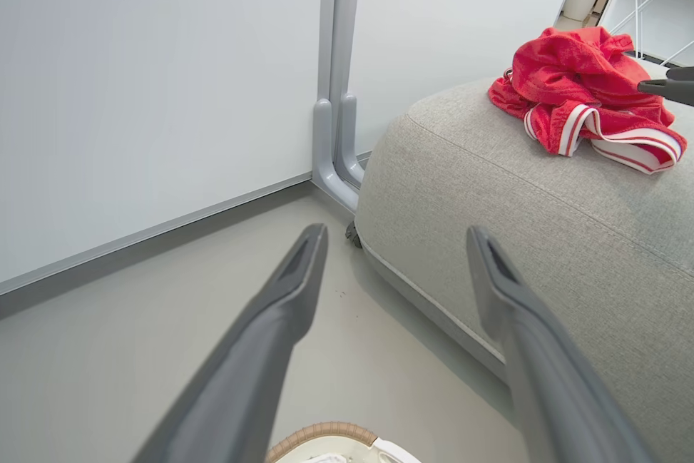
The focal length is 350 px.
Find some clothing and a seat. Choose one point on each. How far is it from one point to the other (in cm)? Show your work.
Clothing: at (571, 72), depth ≈ 36.9 cm
Seat: at (571, 257), depth ≈ 34.7 cm
Gap in the image plane ≈ 19.6 cm
Depth gap = 36.9 - 34.7 = 2.2 cm
Total distance = sqrt(gap in the image plane^2 + depth gap^2) = sqrt(19.6^2 + 2.2^2) = 19.7 cm
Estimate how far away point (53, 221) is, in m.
0.448
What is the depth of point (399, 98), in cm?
84.5
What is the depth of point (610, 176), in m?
0.369
